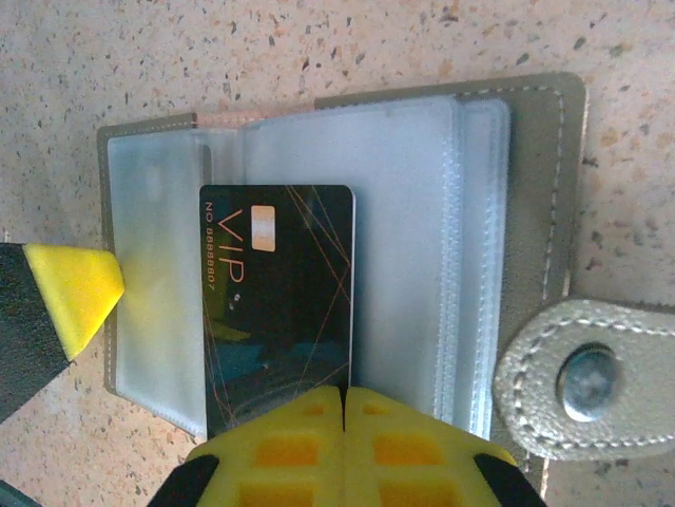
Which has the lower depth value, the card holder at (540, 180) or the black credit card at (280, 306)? The card holder
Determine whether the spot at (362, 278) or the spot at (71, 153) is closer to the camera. The spot at (362, 278)
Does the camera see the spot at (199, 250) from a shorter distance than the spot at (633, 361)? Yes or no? No
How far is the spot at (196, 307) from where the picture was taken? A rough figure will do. 13 centimetres
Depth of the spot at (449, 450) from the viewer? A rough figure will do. 6 centimetres
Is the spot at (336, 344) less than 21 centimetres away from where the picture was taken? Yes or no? Yes
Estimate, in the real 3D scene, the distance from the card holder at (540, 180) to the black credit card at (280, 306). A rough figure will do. 7 centimetres
